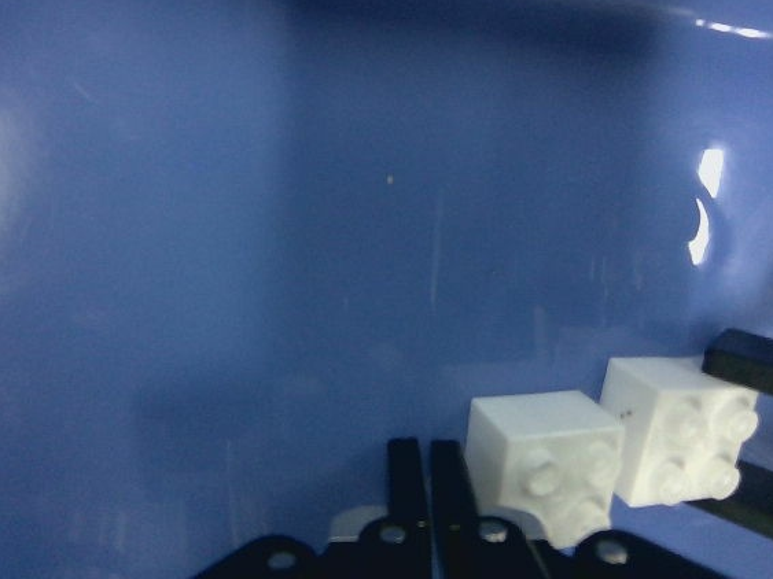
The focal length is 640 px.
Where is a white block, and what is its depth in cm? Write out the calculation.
Pixel: (688, 420)
Endpoints: (678, 358), (678, 501)
Size in the image = 501 - 358 = 143 px
Real size ≈ 3.6 cm
Distance = focal length · real size / size in the image = 640 · 3.6 / 143 = 16.1 cm
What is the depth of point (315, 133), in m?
0.129
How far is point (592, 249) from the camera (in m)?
0.158
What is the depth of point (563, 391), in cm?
16.7
